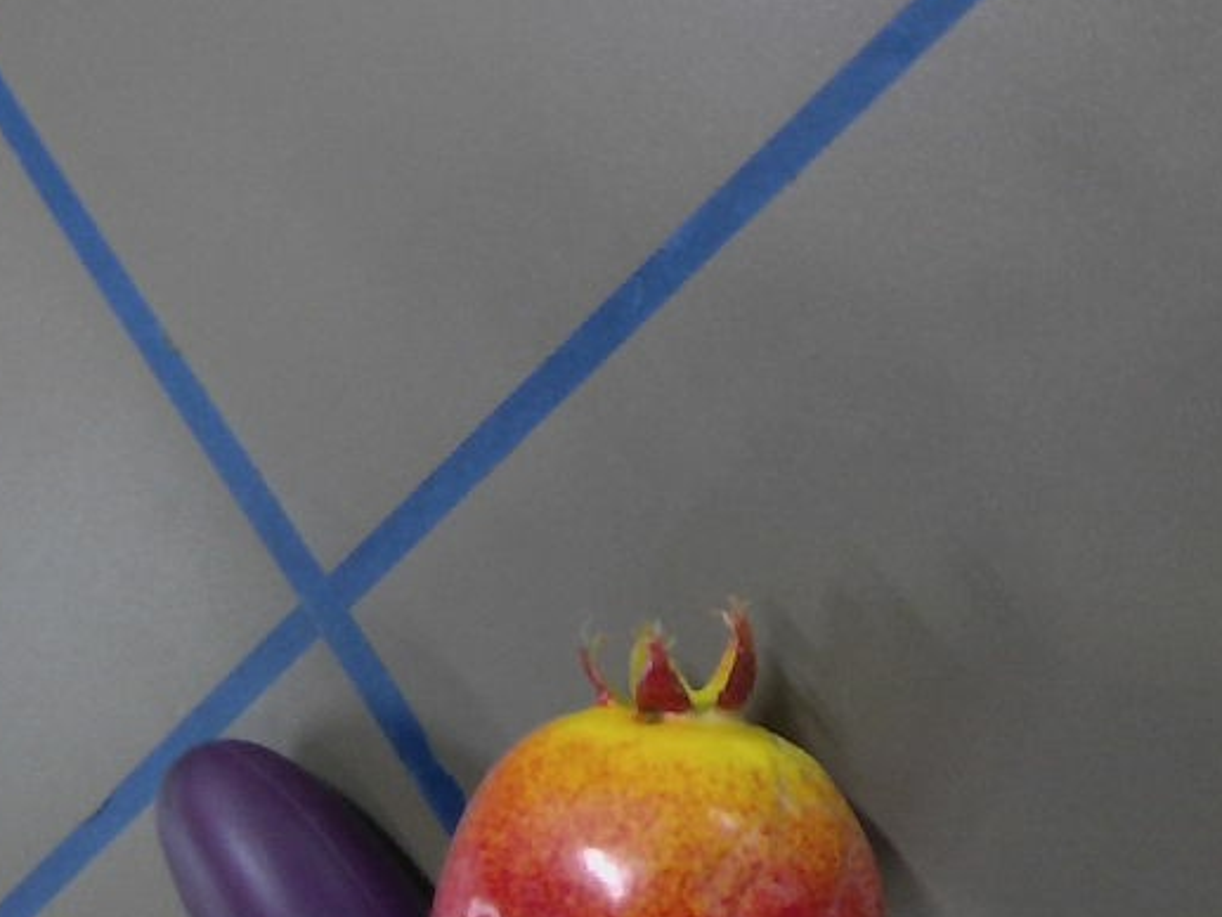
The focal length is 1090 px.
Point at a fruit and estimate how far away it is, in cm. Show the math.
Position in the image: (291, 882)
Opposite edges: (169, 861), (407, 861)
Size in pixels = 407 − 169 = 238 px
Physical size ≈ 5.1 cm
Distance from the camera = focal length × physical size / size in pixels = 1090 × 5.1 / 238 = 23.4 cm
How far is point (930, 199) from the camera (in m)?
0.213
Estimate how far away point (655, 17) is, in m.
0.236
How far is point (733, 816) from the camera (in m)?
0.167
